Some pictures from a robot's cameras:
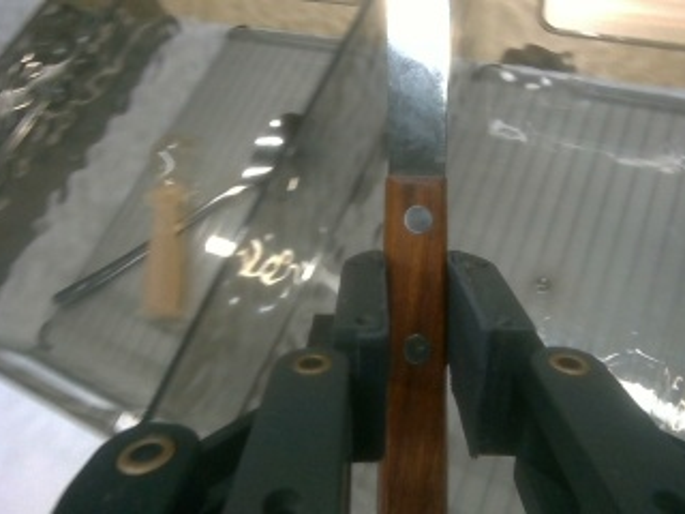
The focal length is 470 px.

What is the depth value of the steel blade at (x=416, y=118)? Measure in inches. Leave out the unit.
3.4
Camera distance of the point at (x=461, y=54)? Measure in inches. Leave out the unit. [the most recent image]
10.4
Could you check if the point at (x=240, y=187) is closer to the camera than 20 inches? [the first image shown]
Yes.
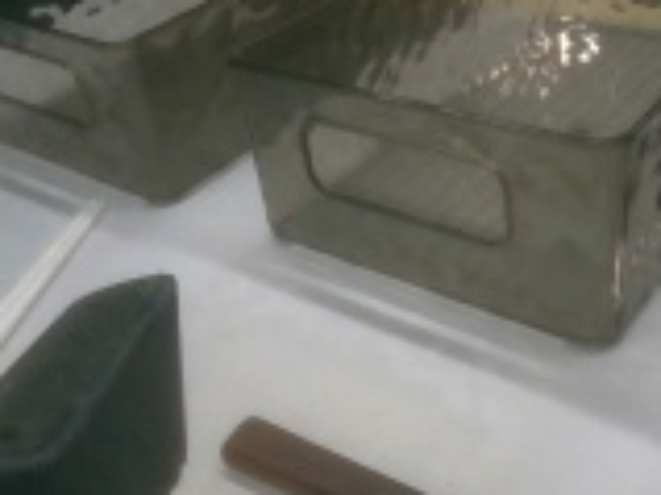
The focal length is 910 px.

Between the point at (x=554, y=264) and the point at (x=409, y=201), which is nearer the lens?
point at (x=554, y=264)
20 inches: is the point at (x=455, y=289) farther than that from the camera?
No.
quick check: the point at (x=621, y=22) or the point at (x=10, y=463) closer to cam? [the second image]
point at (x=10, y=463)
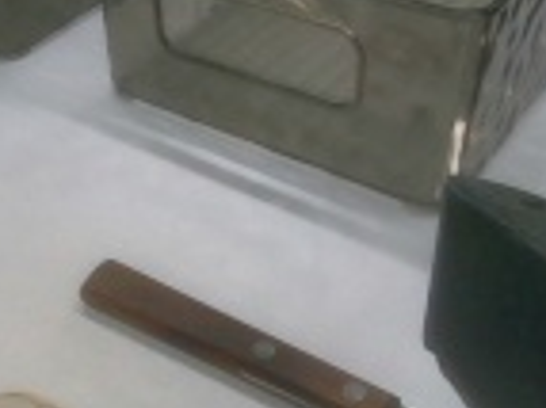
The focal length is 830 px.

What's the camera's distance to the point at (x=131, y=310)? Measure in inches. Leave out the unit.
9.8
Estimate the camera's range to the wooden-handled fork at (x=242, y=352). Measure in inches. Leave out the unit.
9.3
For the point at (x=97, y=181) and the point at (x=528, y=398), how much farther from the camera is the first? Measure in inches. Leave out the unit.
8.6
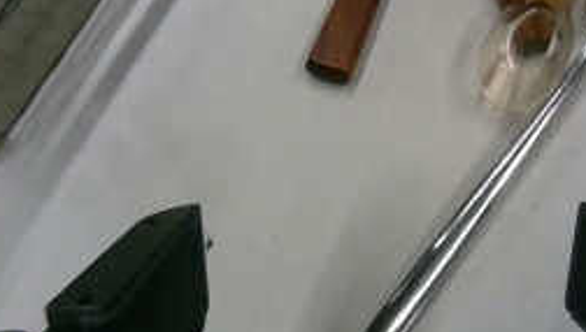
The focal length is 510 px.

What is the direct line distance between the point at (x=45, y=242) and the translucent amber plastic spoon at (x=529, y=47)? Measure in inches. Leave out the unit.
6.9
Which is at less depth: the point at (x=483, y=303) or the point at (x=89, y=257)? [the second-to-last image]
point at (x=483, y=303)
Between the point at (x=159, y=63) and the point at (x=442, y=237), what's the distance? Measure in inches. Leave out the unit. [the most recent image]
4.6
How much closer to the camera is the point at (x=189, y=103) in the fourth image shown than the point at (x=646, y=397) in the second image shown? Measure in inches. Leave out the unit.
3.3
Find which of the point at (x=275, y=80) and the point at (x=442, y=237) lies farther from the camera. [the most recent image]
point at (x=275, y=80)
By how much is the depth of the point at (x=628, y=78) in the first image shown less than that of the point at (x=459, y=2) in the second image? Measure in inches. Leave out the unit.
7.6
